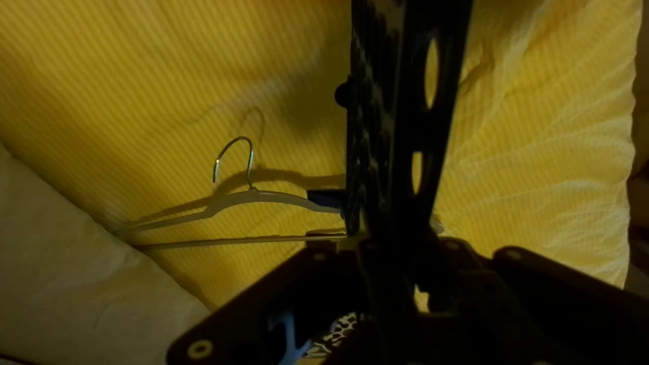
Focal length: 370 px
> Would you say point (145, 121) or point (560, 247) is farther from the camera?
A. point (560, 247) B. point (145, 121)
A. point (560, 247)
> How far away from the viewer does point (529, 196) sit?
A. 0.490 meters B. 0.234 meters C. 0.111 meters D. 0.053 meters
A. 0.490 meters
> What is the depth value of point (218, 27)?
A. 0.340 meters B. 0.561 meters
A. 0.340 meters
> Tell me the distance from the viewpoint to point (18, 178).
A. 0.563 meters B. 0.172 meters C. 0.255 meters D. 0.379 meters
D. 0.379 meters
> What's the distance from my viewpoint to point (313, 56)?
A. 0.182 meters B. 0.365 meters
B. 0.365 meters
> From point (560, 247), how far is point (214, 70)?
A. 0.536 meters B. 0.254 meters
A. 0.536 meters
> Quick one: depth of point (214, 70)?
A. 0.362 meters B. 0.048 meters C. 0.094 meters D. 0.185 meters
A. 0.362 meters
